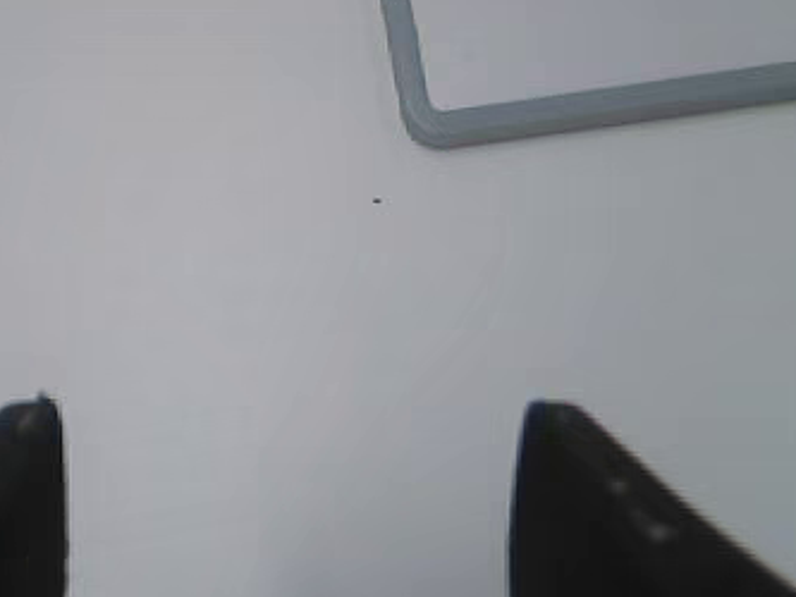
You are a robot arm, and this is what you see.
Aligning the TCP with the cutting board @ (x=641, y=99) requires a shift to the right.
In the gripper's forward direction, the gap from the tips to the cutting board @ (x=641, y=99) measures 0.23 m.
